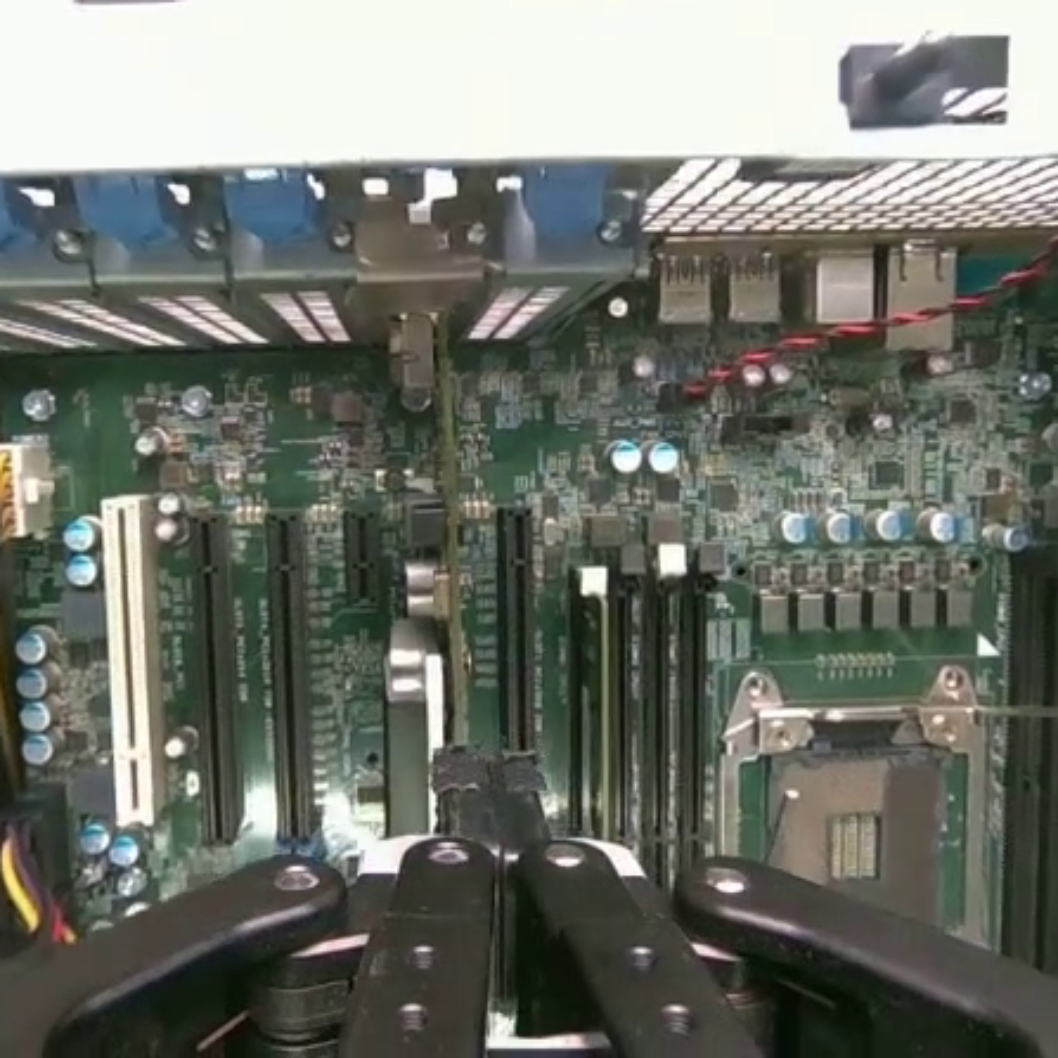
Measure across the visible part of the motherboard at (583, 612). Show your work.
Physical size ≈ 27.4 cm
Opposite edges: (19, 629), (1010, 600)
Size in the image = sqrt((1010 - 19)^2 + (629 - 600)^2) = 991 px
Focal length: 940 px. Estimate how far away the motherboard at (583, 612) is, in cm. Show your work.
Distance = focal length * physical size / size in the image = 940 * 27.4 / 991 = 26.0 cm
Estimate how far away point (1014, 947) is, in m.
0.26
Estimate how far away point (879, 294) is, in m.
0.23
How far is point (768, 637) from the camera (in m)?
0.26
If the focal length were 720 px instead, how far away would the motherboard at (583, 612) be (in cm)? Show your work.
Distance = focal length * physical size / size in the image = 720 * 27.4 / 991 = 19.9 cm
